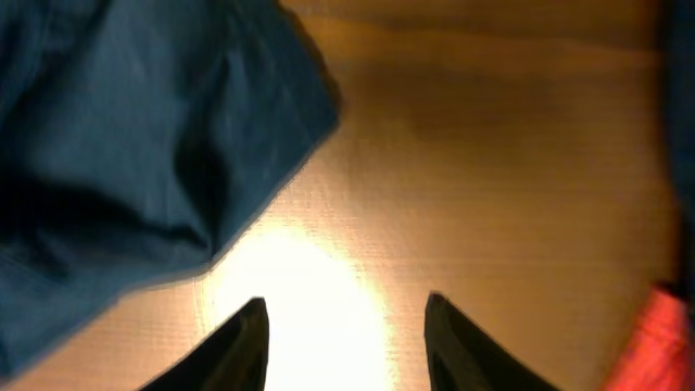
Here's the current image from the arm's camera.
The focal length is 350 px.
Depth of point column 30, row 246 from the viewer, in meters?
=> Close to 0.163 meters.
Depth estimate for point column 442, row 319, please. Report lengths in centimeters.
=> 8.1 centimeters or so.
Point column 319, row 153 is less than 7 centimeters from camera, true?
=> No.
